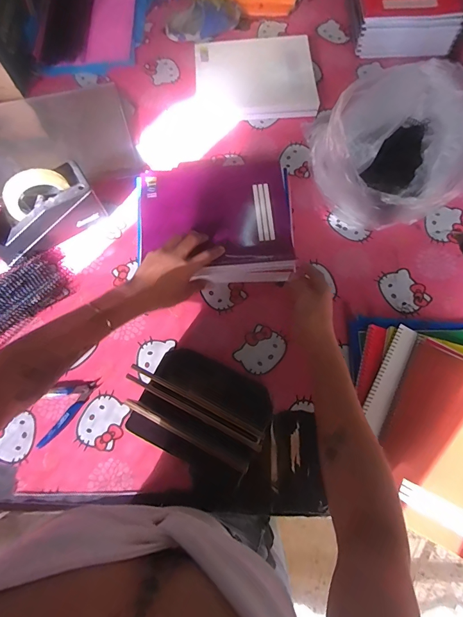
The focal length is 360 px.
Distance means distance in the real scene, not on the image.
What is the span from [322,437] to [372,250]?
1.252 feet

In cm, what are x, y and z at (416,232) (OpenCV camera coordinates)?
(34.6, -14.2, 67.5)

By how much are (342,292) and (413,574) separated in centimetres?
130.7

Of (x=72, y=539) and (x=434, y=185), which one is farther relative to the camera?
(x=434, y=185)

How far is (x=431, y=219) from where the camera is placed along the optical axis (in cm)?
68.0

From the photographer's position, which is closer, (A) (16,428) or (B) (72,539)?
(B) (72,539)

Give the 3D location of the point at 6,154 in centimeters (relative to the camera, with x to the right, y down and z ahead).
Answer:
(-55.0, -37.5, 88.1)

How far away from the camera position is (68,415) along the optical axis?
58.2 cm

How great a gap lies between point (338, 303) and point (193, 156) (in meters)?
0.428

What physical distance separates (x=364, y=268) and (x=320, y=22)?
26.21 inches

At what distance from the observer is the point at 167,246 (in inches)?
21.52

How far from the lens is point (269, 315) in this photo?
629 millimetres

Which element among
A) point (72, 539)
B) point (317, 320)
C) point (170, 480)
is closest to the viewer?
point (72, 539)

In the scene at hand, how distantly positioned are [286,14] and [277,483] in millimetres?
1045

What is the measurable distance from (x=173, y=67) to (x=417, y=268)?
70.0 cm

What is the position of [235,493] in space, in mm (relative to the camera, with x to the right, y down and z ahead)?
(6, 278, 543)

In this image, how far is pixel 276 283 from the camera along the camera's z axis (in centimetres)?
64.0

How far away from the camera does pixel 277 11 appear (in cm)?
88.2

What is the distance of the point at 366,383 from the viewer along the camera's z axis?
1.841 feet

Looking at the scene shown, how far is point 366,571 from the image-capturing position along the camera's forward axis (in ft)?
1.098

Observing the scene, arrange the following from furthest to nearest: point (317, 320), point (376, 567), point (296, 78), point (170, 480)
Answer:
point (296, 78)
point (170, 480)
point (317, 320)
point (376, 567)

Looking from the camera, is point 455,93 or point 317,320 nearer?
point 317,320

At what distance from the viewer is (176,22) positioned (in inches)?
33.83
